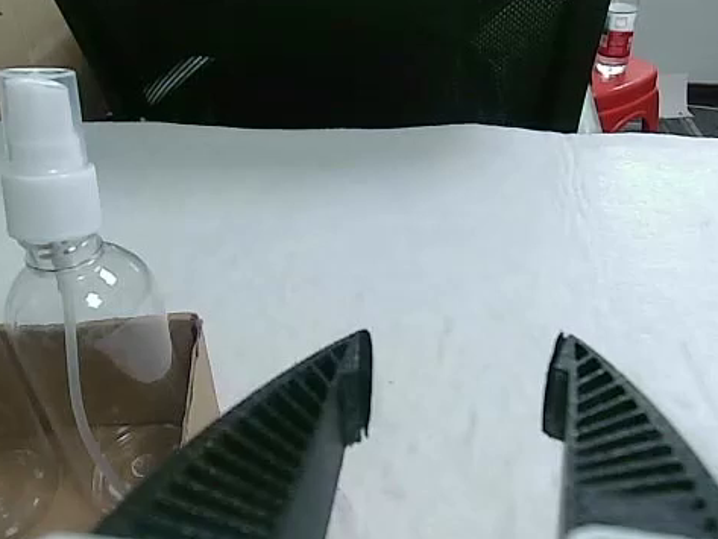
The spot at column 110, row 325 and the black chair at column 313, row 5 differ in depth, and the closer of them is the spot at column 110, row 325.
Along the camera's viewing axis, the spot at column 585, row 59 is 52.8 cm out.
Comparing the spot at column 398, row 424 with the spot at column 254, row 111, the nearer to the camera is the spot at column 398, row 424.
